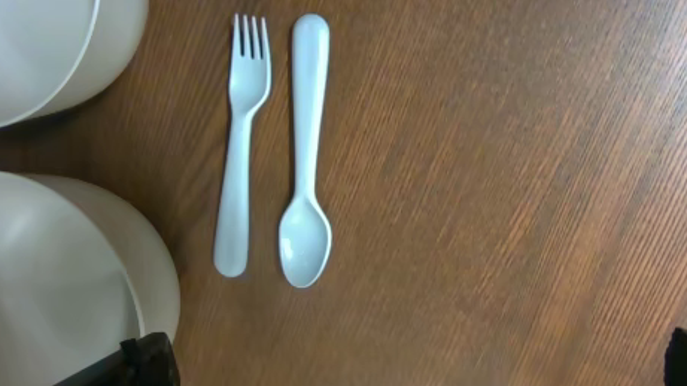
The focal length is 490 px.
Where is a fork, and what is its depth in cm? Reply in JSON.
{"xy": [249, 85], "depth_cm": 28.8}
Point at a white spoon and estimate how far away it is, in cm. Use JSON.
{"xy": [304, 227], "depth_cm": 29.5}
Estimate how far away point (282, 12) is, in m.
0.28
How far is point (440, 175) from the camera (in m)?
0.29
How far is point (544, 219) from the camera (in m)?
0.28
